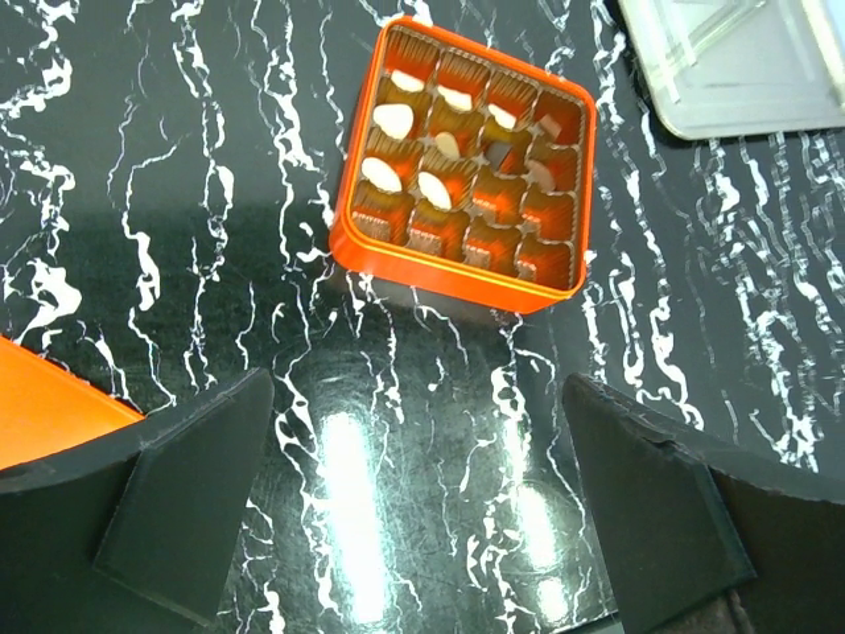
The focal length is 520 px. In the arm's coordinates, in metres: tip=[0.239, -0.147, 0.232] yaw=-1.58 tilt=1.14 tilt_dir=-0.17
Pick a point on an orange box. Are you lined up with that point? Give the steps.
Orange box: pixel (453, 82)
Where the gripper would land, going straight down: (311, 424)
Error right in the picture ≈ 0.090 m
Error up in the picture ≈ 0.271 m
Picture right, in the arm's axes = (cos(yaw), sin(yaw)) = (cos(-1.58), sin(-1.58)) = (-0.009, -1.000)
Picture up, in the arm's axes = (-sin(yaw), cos(yaw)) = (1.000, -0.009)
Move = error right × picture right + error up × picture up = 0.090 × (-0.009, -1.000) + 0.271 × (1.000, -0.009) = (0.270, -0.092) m
New position = tip + move = (0.239, -0.147) + (0.270, -0.092) = (0.509, -0.239) m
Distance to move = √(0.270² + (-0.092)²) = 0.285 m
Lined up (within 0.02 m)? 0.285 ≥ 0.02, so no
